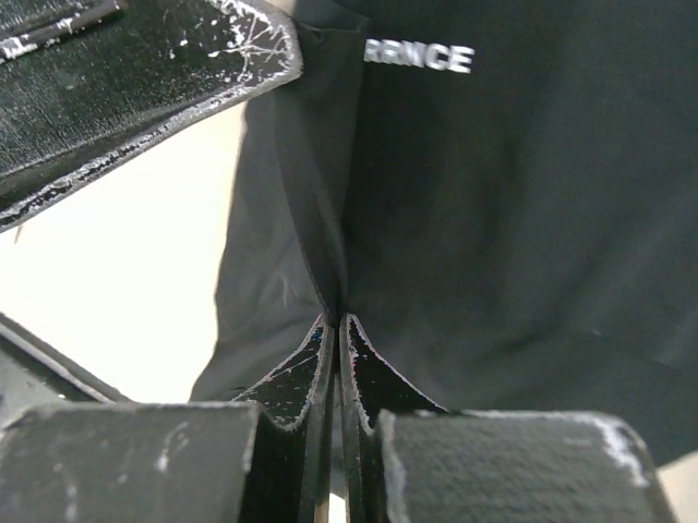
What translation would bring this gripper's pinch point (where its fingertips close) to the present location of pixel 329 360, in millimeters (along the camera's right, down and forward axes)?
(-1, 2, -48)

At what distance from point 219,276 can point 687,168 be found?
200 millimetres

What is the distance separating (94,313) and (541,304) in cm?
27.2

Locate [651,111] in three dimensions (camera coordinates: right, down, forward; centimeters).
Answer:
(9.4, -4.8, 13.1)

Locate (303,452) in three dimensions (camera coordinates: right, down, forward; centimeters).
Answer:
(-0.5, 2.1, 4.7)

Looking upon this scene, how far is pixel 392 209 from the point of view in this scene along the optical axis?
0.571 ft

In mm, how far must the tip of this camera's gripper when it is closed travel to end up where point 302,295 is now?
32

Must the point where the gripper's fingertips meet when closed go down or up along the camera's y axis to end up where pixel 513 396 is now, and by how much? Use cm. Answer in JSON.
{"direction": "down", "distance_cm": 3.3}

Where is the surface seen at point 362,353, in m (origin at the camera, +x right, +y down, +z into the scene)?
(0.003, 0.022, 0.104)

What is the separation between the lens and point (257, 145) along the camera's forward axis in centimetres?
17.9

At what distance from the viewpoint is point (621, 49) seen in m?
0.131

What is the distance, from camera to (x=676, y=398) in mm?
149

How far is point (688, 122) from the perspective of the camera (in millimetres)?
128

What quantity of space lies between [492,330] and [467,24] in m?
0.112

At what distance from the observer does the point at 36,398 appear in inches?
13.36

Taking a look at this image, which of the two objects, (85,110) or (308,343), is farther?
(308,343)

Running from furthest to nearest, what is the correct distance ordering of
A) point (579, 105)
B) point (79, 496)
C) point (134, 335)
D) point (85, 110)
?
point (134, 335) > point (579, 105) > point (85, 110) > point (79, 496)

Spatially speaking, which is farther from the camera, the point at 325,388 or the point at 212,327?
the point at 212,327

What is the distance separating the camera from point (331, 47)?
131 mm

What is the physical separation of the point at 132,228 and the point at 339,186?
0.503ft

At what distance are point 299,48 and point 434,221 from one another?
0.301 feet

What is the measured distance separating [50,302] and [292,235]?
23.2 centimetres

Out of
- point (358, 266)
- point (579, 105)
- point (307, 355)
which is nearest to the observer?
point (307, 355)

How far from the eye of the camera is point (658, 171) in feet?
0.440

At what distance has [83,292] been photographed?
281 mm

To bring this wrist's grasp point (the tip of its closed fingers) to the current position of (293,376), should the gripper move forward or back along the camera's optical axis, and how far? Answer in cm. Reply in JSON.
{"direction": "back", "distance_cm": 5.9}

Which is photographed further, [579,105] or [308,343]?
[579,105]
